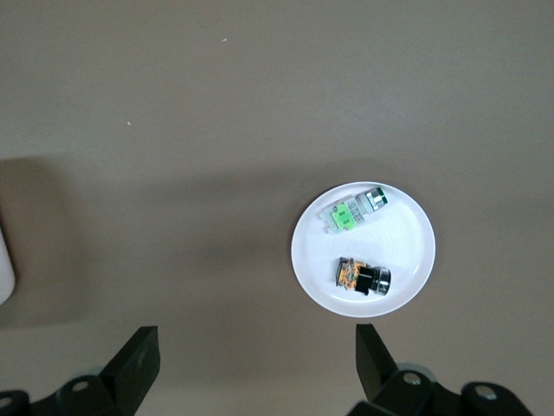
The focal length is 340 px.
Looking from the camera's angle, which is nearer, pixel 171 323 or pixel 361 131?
pixel 361 131

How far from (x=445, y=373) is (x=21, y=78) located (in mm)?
717

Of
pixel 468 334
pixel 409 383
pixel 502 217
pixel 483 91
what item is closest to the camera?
pixel 409 383

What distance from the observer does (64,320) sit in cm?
51.4

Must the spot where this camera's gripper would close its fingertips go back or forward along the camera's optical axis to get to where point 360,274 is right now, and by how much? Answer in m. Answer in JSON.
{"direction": "forward", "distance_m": 0.265}

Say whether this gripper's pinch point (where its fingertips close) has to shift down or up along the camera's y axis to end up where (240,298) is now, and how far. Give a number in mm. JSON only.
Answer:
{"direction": "down", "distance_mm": 68}

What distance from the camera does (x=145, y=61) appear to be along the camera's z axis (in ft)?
1.407

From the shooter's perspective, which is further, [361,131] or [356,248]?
[356,248]

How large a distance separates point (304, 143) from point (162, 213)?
0.716ft

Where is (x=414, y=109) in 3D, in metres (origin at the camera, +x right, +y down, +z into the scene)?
(0.167, -0.123, 0.412)

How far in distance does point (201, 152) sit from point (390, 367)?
383 mm

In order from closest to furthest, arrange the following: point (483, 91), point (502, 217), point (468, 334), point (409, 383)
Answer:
point (409, 383) < point (483, 91) < point (502, 217) < point (468, 334)

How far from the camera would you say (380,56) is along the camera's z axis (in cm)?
40.3

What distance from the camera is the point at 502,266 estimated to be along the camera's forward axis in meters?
0.439

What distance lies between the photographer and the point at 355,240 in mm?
449

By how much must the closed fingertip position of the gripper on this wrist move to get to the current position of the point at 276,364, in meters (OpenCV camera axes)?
(0.007, 0.171, 0.333)

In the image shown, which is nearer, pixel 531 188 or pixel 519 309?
pixel 531 188

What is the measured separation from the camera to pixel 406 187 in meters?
0.431

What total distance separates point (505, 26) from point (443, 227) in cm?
24.6

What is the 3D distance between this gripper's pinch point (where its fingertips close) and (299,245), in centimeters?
29.1

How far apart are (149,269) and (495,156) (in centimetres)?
48.8

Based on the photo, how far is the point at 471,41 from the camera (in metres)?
0.391

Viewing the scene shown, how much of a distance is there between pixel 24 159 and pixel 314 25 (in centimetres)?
43.6

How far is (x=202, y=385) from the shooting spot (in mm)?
515

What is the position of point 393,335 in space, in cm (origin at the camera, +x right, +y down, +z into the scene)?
(16.2, 17.9, 47.2)

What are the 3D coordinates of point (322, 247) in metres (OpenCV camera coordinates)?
(0.059, 0.051, 0.454)

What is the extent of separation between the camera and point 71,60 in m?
0.437
